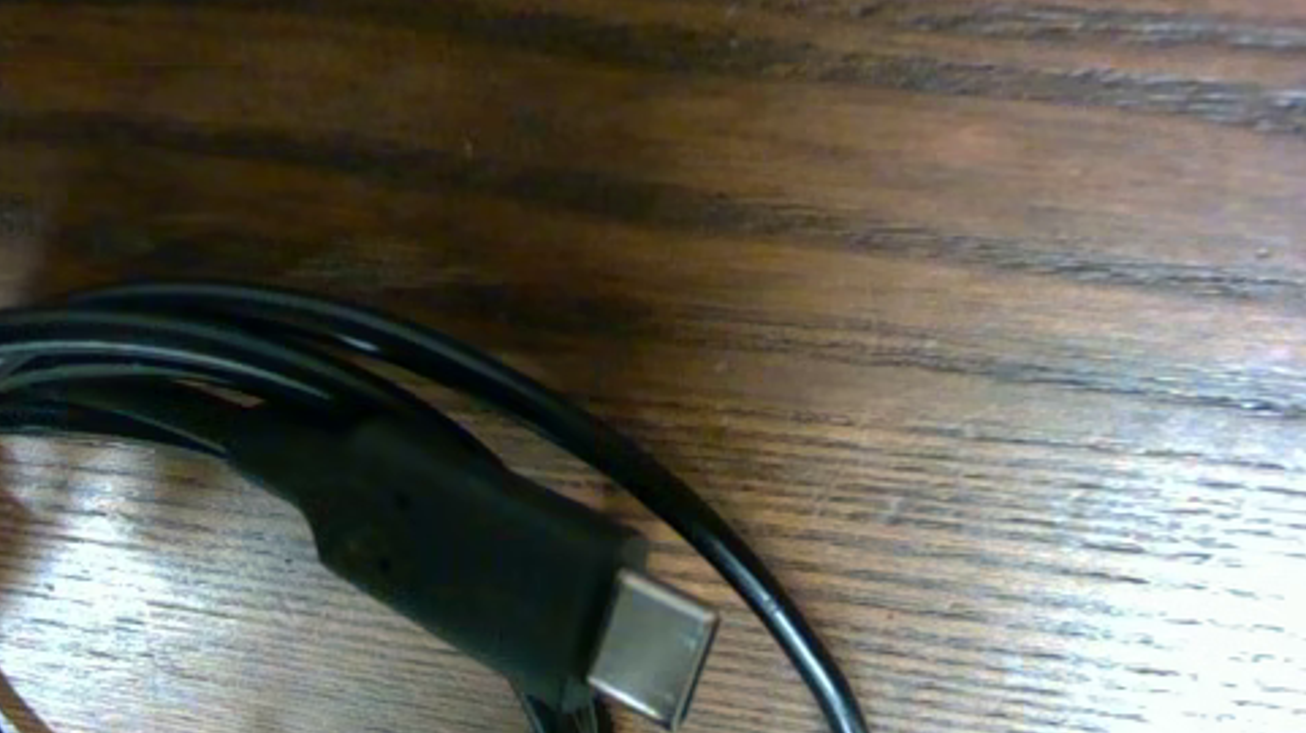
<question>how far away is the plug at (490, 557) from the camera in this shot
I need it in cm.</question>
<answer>7.4 cm</answer>
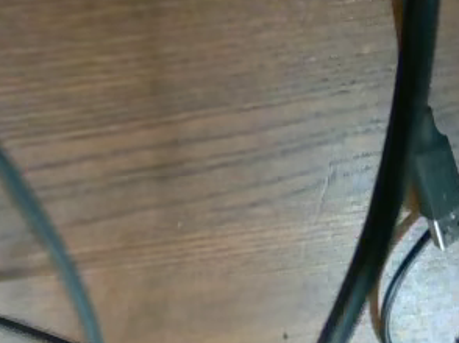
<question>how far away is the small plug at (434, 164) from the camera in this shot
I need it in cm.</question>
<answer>16.6 cm</answer>
